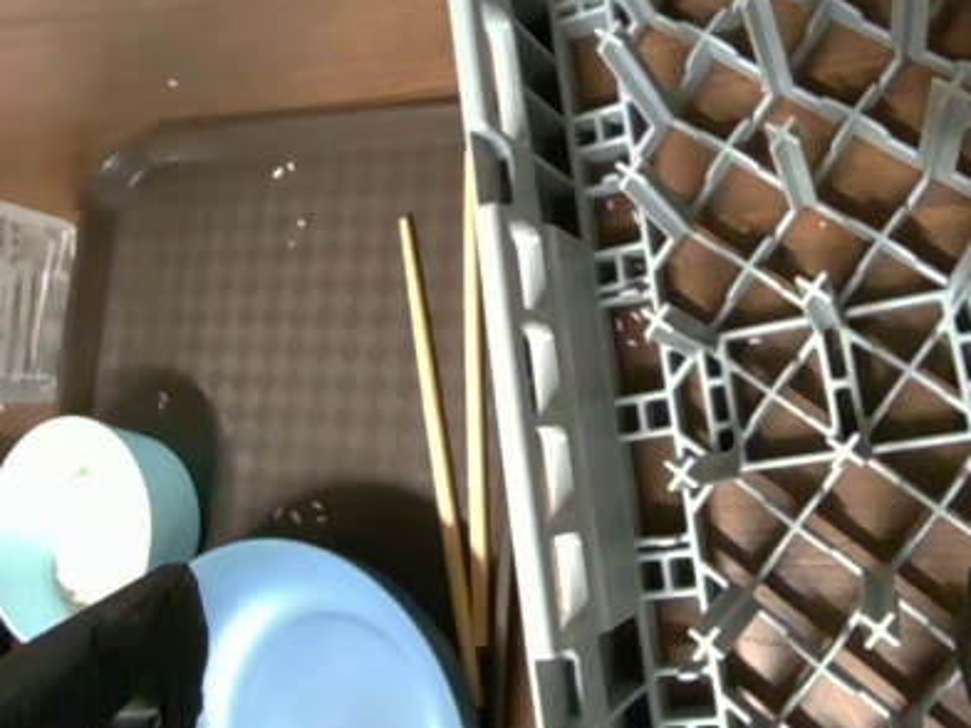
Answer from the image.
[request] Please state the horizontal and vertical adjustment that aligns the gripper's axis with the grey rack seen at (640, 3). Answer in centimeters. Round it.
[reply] right: 2 / up: 6
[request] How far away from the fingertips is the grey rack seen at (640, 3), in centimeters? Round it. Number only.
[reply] 32
